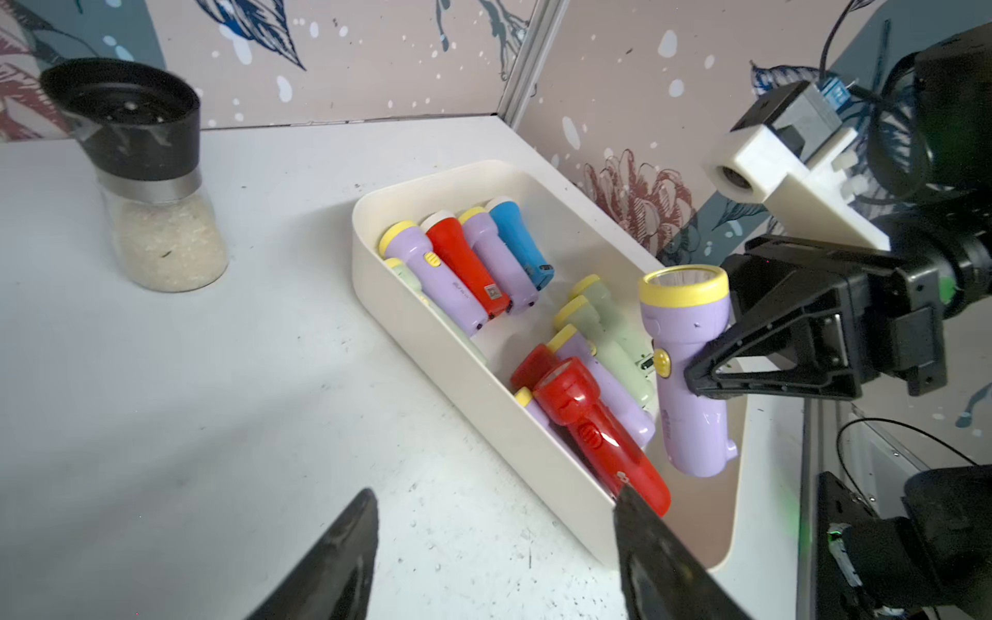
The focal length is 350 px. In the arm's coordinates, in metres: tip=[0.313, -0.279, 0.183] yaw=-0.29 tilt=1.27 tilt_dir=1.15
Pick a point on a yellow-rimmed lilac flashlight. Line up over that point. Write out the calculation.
Yellow-rimmed lilac flashlight: pixel (685, 344)
Spot straight below the gripper: (388, 591)
Error right in the picture ≈ 0.118 m
Error up in the picture ≈ 0.088 m
Picture right, in the arm's axes = (cos(yaw), sin(yaw)) = (cos(-0.29), sin(-0.29)) = (0.958, -0.286)
Picture up, in the arm's axes = (-sin(yaw), cos(yaw)) = (0.286, 0.958)
Move = error right · picture right + error up · picture up = 0.118 · (0.958, -0.286) + 0.088 · (0.286, 0.958) = (0.138, 0.051) m
New position = tip + move = (0.313, -0.279) + (0.138, 0.051) = (0.451, -0.228) m
Distance to move = √(0.138² + 0.051²) = 0.147 m
Lined up before the move (within 0.02 m)? 0.147 ≥ 0.02, so no
